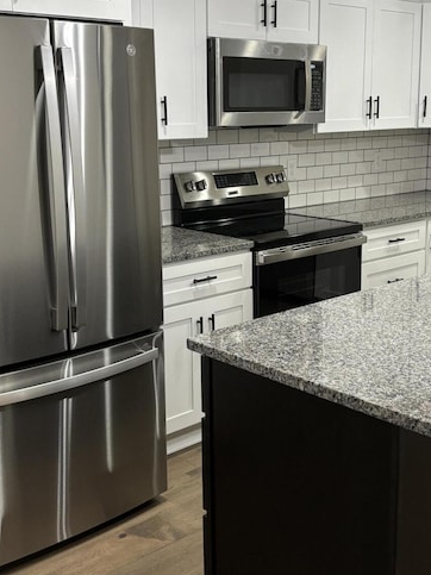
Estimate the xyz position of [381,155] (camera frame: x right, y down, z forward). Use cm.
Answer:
(113, -90, 501)

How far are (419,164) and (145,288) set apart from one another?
10.4 feet

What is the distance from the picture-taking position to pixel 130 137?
2653 mm

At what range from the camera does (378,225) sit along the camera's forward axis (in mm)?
4113

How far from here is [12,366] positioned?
8.35ft

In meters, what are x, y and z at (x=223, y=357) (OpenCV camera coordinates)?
(0.02, 0.17, 1.88)

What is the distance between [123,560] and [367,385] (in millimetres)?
1465

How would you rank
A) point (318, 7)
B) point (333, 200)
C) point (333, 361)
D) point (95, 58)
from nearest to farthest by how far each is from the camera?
point (333, 361) → point (95, 58) → point (318, 7) → point (333, 200)

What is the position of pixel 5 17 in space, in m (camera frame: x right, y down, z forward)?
(-0.65, -0.83, 2.30)

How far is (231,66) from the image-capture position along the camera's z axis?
11.7 ft

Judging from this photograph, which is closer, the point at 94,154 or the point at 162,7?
the point at 94,154

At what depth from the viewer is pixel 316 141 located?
14.9 ft

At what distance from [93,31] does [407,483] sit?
174cm

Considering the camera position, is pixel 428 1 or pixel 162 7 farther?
pixel 428 1

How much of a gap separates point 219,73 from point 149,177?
1.01 meters

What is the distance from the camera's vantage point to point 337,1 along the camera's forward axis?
13.2ft

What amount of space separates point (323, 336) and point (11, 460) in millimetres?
1194

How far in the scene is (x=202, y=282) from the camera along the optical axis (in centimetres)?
330

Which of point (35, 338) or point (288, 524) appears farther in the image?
point (35, 338)

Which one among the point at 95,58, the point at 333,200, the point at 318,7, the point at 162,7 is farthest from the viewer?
the point at 333,200

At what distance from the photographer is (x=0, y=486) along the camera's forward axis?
257 cm

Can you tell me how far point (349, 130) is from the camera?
428cm

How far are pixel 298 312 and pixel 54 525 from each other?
1193 millimetres
